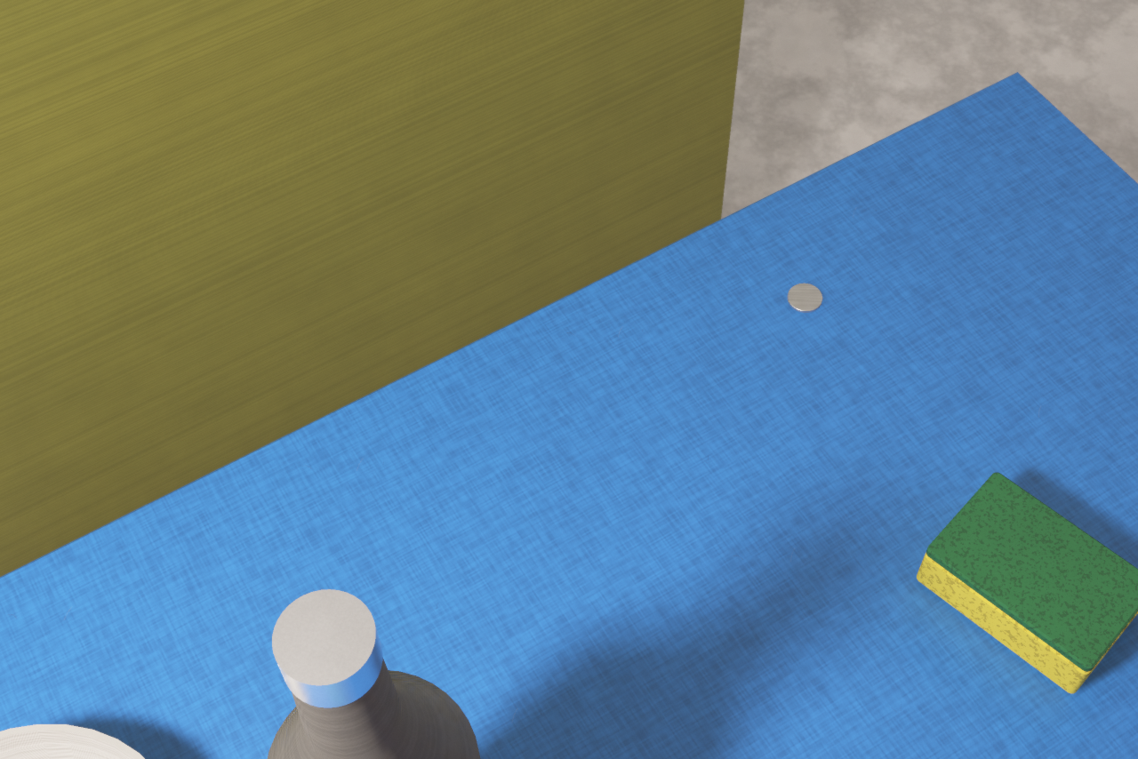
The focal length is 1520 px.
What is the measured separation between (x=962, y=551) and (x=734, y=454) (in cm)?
13.4

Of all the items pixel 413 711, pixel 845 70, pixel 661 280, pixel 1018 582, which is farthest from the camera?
pixel 845 70

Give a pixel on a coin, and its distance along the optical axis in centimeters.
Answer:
(805, 298), 87.5 centimeters

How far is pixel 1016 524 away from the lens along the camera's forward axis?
0.756 meters

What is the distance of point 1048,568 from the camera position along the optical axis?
0.742m

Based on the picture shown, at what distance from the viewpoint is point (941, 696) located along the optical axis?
2.438 ft

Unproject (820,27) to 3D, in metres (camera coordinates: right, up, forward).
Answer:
(0.324, 0.454, 1.966)

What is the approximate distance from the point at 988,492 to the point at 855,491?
0.072 meters

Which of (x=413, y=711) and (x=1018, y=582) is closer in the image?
(x=413, y=711)

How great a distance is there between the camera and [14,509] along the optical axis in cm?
123.9

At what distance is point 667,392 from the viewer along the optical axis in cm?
84.3

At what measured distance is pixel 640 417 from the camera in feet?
2.737

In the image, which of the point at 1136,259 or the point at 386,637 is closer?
the point at 386,637

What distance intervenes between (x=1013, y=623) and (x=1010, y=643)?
0.019 m

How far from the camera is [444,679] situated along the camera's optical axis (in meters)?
0.752

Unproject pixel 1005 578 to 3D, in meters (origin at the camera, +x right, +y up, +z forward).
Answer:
(0.212, -0.097, 0.740)

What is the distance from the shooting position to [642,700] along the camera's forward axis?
744 mm

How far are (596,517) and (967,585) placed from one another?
19.1cm
